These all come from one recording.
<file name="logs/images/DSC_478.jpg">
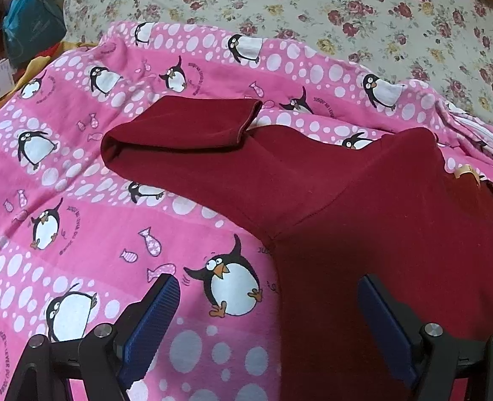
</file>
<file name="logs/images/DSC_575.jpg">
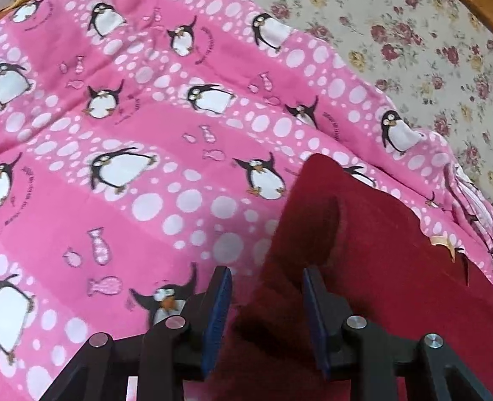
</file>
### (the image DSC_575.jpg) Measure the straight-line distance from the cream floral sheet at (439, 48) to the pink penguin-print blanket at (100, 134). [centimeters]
Around 41.4 cm.

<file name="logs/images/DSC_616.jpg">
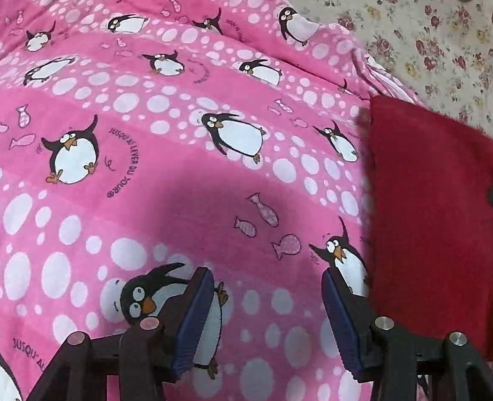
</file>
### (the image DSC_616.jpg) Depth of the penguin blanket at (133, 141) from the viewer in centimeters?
Close to 15.6 cm.

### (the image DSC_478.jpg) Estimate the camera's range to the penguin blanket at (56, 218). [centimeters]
Approximately 20.3 cm.

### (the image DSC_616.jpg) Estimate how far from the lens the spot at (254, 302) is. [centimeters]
Approximately 12.7 cm.

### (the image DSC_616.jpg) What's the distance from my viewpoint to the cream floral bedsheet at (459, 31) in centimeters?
Approximately 26.8 cm.

